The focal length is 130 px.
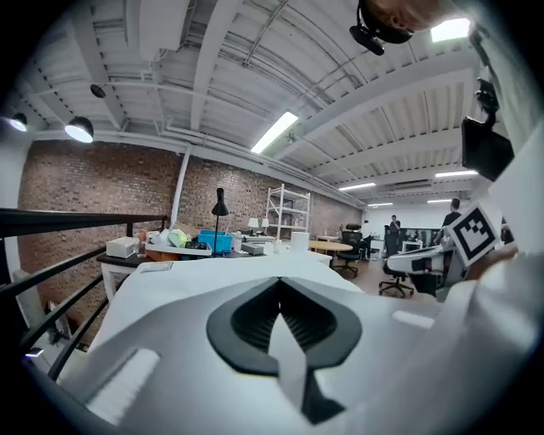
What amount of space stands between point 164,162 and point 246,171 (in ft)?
6.277

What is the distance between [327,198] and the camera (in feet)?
15.866

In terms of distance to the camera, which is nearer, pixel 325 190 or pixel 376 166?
pixel 376 166

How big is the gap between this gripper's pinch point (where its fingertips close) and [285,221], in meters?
3.080

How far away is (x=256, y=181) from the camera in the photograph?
129.70 inches

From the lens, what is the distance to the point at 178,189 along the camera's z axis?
2194mm

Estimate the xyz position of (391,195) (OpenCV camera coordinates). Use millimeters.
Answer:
(4554, -732, 4045)

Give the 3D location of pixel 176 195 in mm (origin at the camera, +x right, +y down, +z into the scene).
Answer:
(-1973, -369, 2174)

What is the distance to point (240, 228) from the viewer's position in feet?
9.902

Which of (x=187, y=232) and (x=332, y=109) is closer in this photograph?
(x=187, y=232)

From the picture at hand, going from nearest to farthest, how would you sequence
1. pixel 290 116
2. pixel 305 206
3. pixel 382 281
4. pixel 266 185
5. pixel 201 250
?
1. pixel 201 250
2. pixel 290 116
3. pixel 382 281
4. pixel 266 185
5. pixel 305 206

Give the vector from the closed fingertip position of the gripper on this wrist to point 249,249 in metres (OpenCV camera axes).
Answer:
(-0.246, 0.264, 1.019)

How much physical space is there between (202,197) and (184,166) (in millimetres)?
773

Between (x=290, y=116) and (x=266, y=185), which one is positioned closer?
(x=290, y=116)

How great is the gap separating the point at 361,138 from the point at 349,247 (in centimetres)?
228.6

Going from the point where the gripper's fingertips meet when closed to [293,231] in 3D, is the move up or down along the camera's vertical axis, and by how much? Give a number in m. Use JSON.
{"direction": "down", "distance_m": 0.470}

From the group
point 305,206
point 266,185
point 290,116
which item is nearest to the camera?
point 290,116

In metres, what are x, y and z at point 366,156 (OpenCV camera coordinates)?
(2.154, -1.369, 2.531)

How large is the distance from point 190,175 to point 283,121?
2214 millimetres

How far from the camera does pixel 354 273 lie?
2.607m

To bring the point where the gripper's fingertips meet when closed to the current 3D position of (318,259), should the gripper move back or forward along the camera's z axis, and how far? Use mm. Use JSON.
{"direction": "forward", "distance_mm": 1013}

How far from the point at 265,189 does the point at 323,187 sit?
89.21 inches

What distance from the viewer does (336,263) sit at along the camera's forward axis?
328.9 cm

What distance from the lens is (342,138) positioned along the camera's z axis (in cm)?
235.4

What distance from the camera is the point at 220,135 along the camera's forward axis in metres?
2.602

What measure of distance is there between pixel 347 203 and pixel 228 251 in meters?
5.758

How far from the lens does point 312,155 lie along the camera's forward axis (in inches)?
126.95
